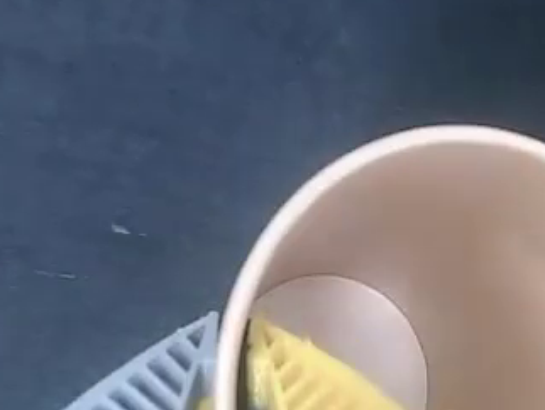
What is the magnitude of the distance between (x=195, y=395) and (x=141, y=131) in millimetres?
96

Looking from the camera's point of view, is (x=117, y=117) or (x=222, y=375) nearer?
(x=222, y=375)

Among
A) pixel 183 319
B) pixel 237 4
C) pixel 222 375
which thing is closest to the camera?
pixel 222 375

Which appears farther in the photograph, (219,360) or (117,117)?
(117,117)

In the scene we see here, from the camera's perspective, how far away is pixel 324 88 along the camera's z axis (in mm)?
188

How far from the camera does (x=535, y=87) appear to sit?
7.37 inches

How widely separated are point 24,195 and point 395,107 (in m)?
0.10

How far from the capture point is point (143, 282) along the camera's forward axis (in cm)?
21.4

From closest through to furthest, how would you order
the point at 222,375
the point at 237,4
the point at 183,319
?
the point at 222,375 < the point at 237,4 < the point at 183,319

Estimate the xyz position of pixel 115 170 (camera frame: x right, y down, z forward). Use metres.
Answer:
(-0.040, -0.009, 0.199)

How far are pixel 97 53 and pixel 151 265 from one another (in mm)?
59

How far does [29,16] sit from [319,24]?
0.219 feet

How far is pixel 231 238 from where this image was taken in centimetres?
20.8

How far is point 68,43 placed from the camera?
0.606 feet

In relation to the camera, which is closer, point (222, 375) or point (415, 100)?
point (222, 375)

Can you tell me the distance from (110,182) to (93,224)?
0.54 inches

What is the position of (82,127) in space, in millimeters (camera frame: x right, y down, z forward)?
(-47, -19, 194)

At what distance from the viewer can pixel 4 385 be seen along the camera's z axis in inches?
9.09

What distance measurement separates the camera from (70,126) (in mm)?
194

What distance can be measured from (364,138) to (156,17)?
58 millimetres

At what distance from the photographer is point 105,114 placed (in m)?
0.19

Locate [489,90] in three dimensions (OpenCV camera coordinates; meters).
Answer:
(0.054, -0.028, 0.188)

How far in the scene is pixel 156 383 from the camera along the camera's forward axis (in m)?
0.11
